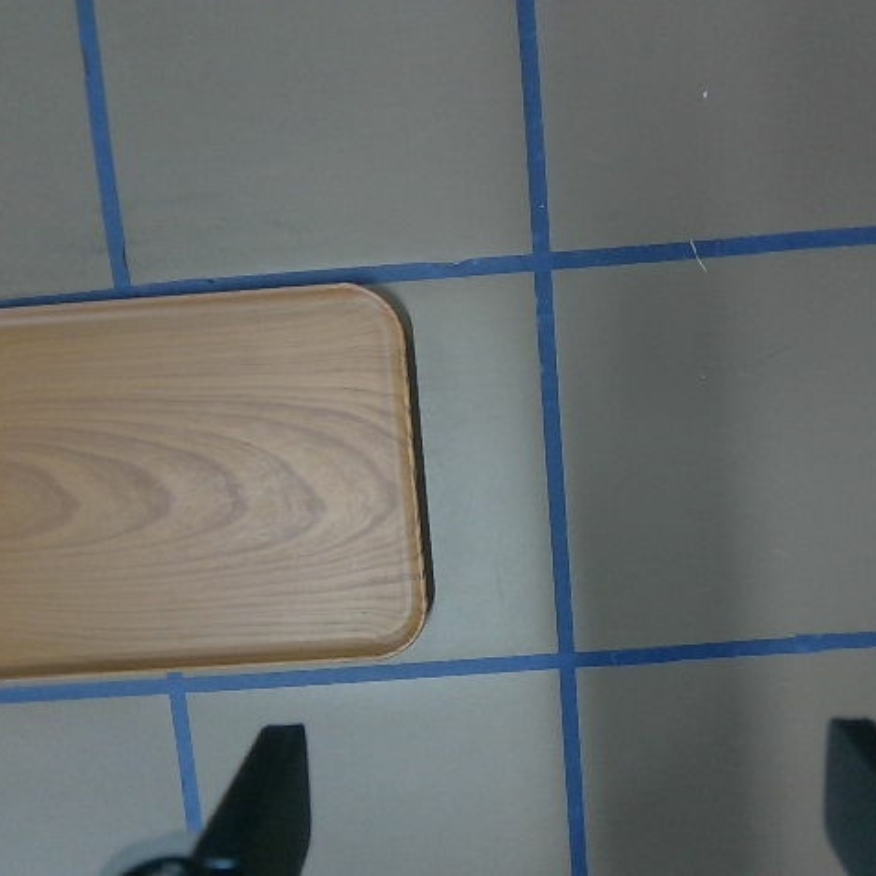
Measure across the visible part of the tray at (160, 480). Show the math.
Physical size ≈ 22.1 cm
Edges: (148, 300), (174, 668)
Apparent size = sqrt((174 - 148)^2 + (668 - 300)^2) = 369 px
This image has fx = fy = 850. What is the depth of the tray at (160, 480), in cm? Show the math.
Distance from the camera = focal length * physical size / apparent size = 850 * 22.1 / 369 = 50.9 cm
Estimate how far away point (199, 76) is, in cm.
46.7
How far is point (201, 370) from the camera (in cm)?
49.0
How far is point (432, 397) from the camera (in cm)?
49.2
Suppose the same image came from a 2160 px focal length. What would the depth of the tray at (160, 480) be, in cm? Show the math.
Distance from the camera = focal length * physical size / apparent size = 2160 * 22.1 / 369 = 129.4 cm
